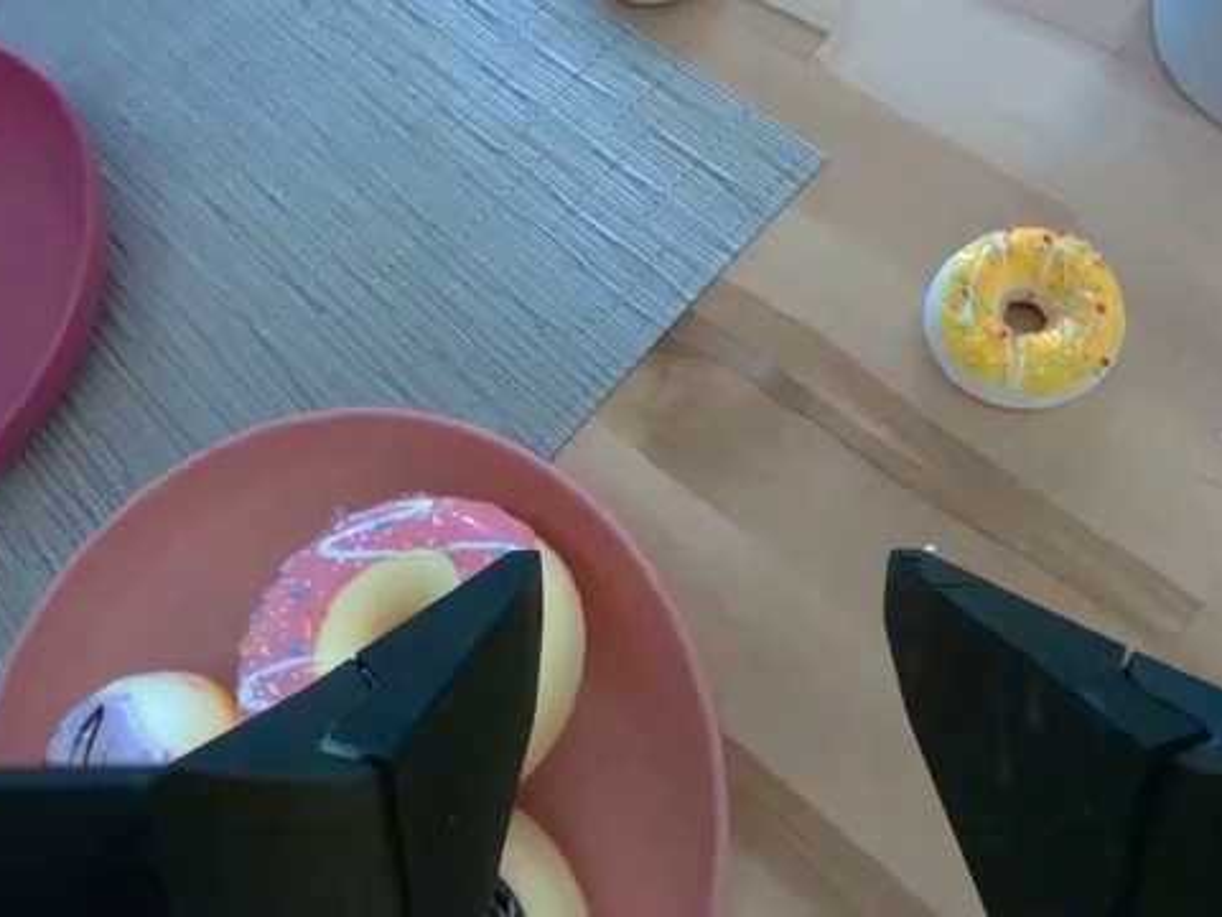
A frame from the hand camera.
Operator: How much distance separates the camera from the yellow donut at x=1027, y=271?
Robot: 21.5 centimetres.
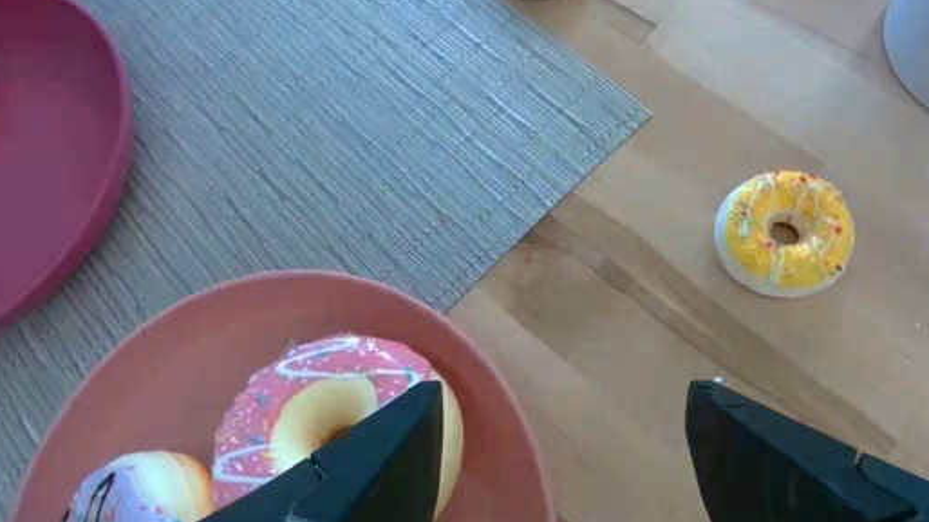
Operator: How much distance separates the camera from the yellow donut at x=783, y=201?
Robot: 21.8 centimetres.
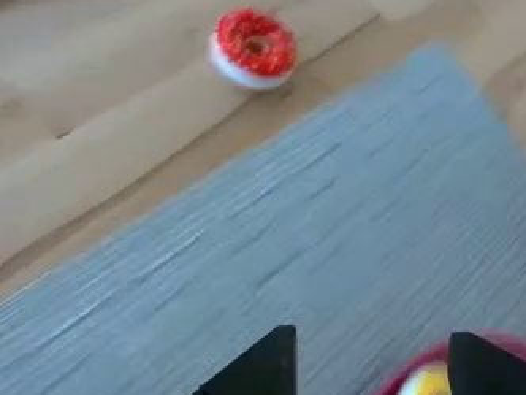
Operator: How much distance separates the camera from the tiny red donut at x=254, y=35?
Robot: 29.4 centimetres.
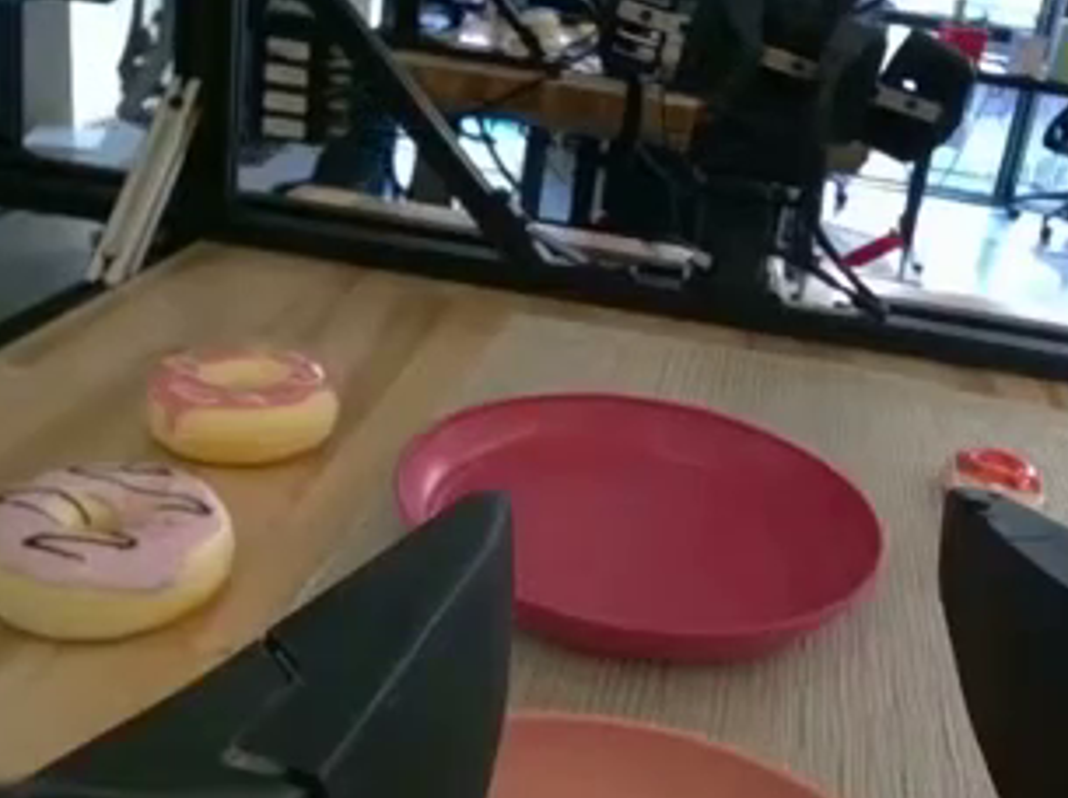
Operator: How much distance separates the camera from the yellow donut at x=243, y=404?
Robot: 48.3 centimetres.
